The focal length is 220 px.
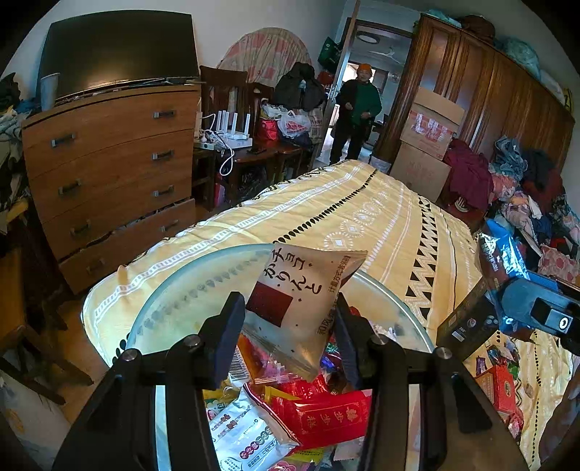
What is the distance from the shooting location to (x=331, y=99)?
186.1 cm

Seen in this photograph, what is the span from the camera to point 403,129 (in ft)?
4.64

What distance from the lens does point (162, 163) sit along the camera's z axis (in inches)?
32.62

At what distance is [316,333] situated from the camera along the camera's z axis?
0.316ft

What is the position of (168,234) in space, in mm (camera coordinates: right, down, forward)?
(-637, -35, 1055)

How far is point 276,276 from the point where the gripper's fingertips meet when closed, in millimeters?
25

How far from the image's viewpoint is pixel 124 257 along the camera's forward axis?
850mm

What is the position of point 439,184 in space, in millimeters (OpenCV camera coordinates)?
(1128, -430, 1359)

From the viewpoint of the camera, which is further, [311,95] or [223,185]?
[311,95]

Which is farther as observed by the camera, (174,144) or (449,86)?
(449,86)

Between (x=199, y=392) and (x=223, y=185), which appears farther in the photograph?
(x=223, y=185)

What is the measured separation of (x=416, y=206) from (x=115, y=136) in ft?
4.40

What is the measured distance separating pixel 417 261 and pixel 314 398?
1.852 ft

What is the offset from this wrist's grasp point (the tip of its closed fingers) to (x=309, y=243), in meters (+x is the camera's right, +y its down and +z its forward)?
(0.047, -0.030, 0.389)

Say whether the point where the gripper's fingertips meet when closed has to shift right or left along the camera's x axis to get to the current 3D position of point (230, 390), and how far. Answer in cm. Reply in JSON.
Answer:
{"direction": "left", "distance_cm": 5.8}

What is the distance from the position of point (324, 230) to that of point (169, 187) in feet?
2.59

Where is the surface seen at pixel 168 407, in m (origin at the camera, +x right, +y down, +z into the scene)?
(-0.033, 0.045, 0.041)

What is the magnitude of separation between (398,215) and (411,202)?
0.27 m

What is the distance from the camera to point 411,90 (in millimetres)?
1374

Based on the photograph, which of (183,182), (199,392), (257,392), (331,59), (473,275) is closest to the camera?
(199,392)

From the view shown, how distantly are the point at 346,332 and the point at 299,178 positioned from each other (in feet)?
2.56

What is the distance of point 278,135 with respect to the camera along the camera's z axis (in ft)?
5.47

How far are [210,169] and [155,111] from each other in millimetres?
606

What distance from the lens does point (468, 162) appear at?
3.963 feet

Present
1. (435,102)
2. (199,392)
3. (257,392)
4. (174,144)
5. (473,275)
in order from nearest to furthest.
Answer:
(199,392), (257,392), (473,275), (174,144), (435,102)

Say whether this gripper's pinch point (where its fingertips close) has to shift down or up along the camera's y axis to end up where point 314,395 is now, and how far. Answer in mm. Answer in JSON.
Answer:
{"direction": "down", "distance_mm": 133}

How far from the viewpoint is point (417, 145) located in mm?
1390
